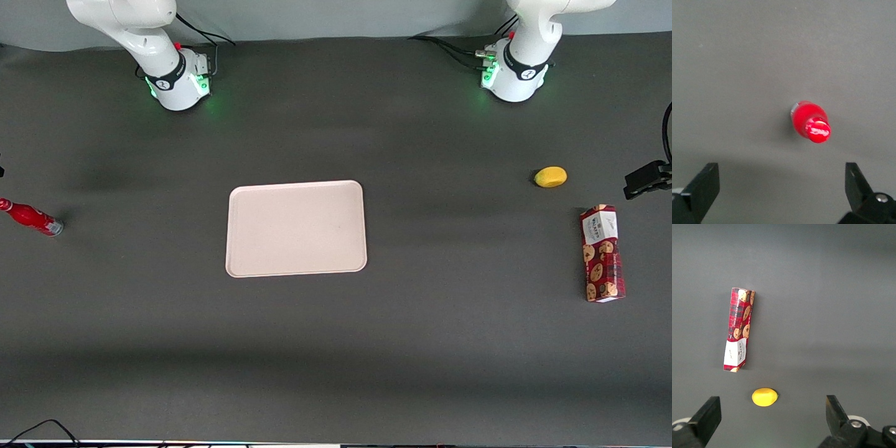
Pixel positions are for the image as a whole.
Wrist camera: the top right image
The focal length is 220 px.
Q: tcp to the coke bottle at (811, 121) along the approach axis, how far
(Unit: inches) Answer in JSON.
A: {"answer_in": 3.8}
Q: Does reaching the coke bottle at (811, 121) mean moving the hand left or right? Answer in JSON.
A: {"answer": "right"}
